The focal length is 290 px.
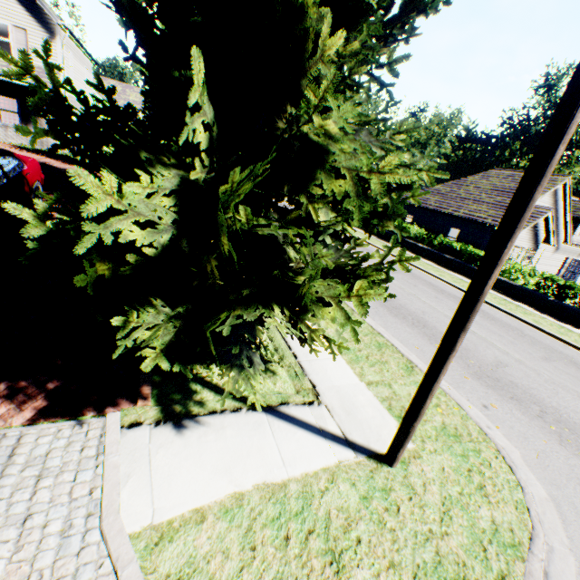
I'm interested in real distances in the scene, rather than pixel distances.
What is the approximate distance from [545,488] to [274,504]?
459 centimetres

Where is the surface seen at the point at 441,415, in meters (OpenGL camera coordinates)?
(3.00, -2.48, -5.73)

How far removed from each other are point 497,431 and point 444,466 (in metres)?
2.03

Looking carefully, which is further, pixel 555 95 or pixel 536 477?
pixel 555 95

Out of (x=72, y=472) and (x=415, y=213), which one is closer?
(x=72, y=472)

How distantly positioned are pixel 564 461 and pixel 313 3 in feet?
26.5

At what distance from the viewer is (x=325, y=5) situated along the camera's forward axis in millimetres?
3000

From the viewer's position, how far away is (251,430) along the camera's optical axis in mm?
4430

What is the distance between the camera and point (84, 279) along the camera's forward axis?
2652 millimetres

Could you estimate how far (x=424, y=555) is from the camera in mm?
3381

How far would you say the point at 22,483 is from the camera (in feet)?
10.5

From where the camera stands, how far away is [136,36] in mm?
2873

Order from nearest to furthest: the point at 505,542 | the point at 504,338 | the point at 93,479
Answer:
the point at 93,479, the point at 505,542, the point at 504,338

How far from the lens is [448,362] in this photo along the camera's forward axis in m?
3.65

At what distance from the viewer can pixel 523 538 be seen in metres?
3.83

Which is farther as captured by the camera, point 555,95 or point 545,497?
point 555,95

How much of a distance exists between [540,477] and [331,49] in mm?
7050

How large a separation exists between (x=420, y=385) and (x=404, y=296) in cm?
910

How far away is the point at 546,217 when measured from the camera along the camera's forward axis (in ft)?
66.6

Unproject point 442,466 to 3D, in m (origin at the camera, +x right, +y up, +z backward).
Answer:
(2.43, -2.80, -4.61)

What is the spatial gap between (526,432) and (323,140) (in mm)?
6992

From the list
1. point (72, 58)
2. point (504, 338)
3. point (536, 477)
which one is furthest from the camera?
point (72, 58)

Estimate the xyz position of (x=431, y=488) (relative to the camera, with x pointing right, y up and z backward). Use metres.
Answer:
(2.06, -2.88, -4.21)
